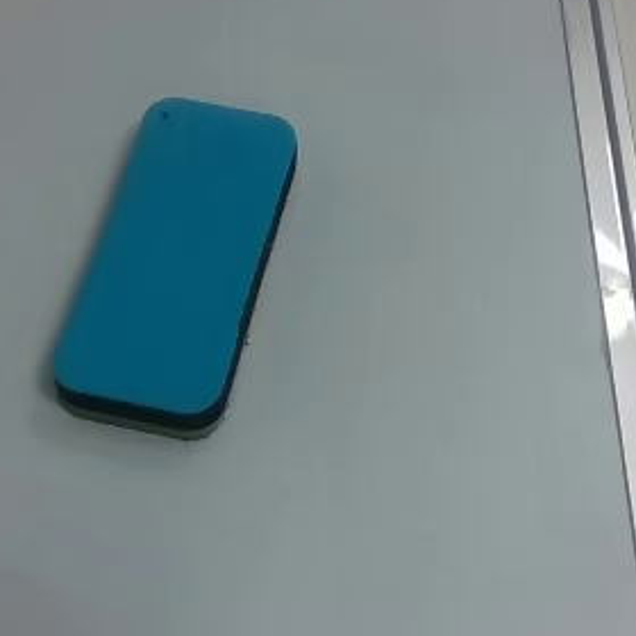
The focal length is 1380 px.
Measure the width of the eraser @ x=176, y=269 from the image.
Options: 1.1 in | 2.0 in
2.0 in
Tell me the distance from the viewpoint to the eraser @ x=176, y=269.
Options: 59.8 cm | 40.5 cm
40.5 cm
